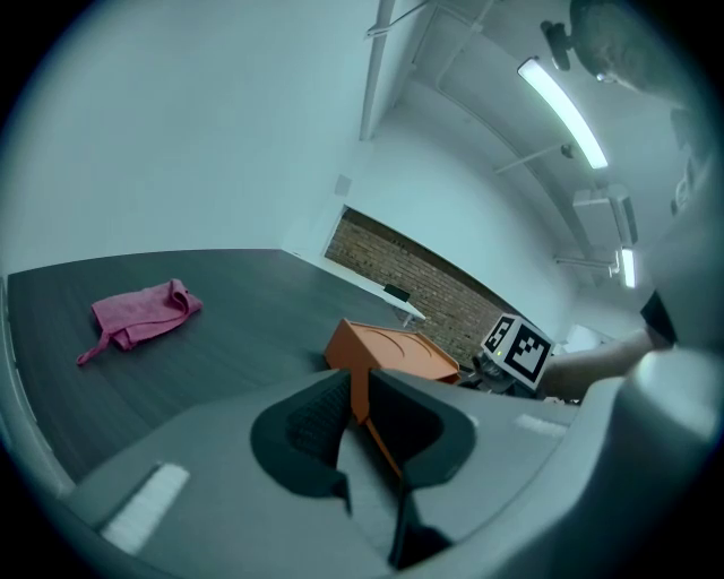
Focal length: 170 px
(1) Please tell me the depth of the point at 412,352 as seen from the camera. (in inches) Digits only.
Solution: 11.8
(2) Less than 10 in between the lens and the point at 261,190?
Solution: Nope.
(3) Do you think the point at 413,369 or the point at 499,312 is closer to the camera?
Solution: point at 413,369
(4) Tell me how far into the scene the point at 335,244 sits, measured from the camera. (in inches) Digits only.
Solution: 76.5
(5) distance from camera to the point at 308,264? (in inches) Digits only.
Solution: 40.5
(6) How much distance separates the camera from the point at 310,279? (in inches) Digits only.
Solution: 28.2
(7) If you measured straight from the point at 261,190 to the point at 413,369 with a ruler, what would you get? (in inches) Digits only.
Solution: 30.5
